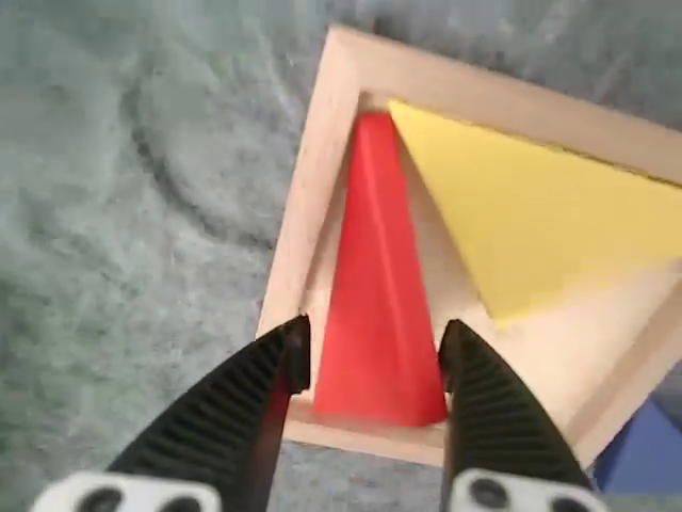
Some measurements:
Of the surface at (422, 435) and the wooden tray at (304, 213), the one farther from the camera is the surface at (422, 435).
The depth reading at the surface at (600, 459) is 17.9 cm.
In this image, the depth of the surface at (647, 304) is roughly 13.9 cm.
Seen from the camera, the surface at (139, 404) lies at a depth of 16.8 cm.
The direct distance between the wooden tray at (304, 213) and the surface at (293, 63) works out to 3.4 cm.
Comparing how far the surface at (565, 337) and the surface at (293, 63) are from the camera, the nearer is the surface at (293, 63).
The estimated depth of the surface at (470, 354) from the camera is 11.0 cm.
